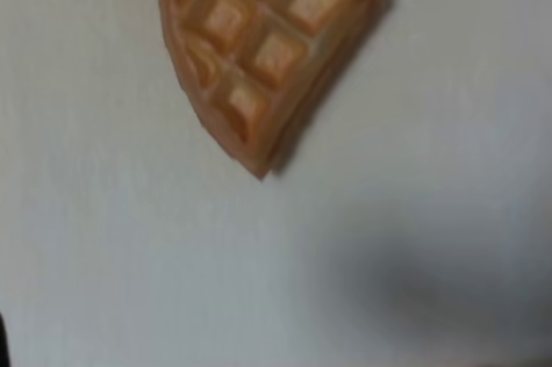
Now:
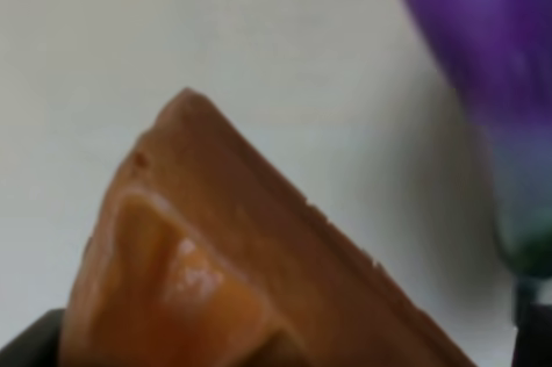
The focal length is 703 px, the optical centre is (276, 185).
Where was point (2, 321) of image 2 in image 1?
[291, 239]
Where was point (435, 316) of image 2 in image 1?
out of view
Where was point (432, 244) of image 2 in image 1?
out of view
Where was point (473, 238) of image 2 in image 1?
out of view
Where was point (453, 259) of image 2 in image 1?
out of view
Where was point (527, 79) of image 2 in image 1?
out of view
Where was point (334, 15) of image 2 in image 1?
out of view
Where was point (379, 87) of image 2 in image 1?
out of view
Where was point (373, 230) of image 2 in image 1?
out of view
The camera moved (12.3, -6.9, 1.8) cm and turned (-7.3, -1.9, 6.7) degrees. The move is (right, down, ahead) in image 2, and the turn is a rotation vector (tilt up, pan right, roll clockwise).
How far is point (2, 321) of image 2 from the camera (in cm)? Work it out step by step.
Same point in image 1: (291, 239)
Lens distortion: small
With the camera's turn undone = (291, 239) rotated by (7.3, 1.9, -6.7) degrees = (315, 146)
Disparity in x = 315 − 2 = 313 px
Pixels from centre = 315 − 276 = 39 px
Depth = (focal length × move right − pixels from centre × move ahead) / disparity = (703 × 12.3 − 39 × 1.8) / 313 = (8646.9 − 70.2) / 313 = 8576.7 / 313 = 27.4 cm
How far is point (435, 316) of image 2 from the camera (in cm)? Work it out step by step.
Same point in image 1: out of view, so can't triangulate
Depth ≈ 26.5 cm
